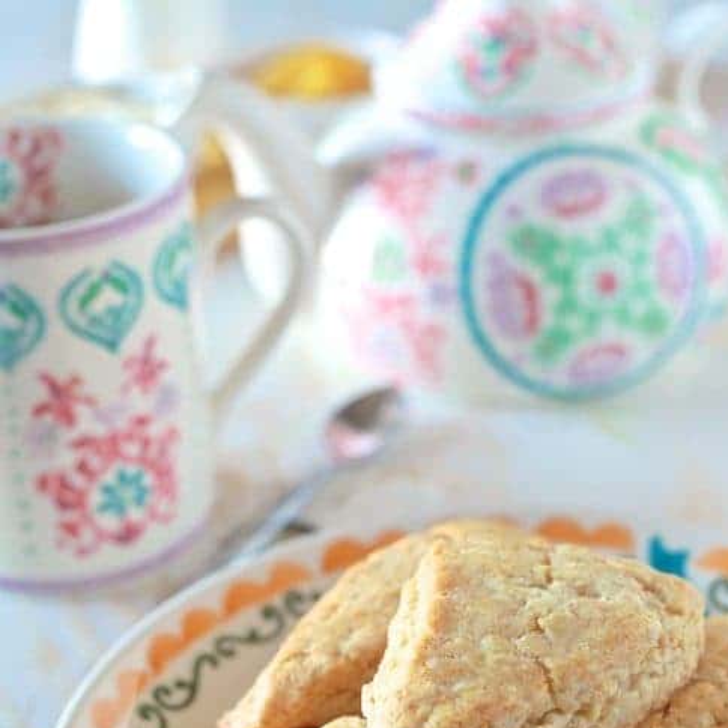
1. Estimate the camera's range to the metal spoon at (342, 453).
671 mm.
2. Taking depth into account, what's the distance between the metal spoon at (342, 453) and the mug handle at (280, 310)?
45 mm.
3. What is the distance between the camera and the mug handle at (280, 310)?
653 mm.
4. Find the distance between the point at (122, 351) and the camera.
592 mm.
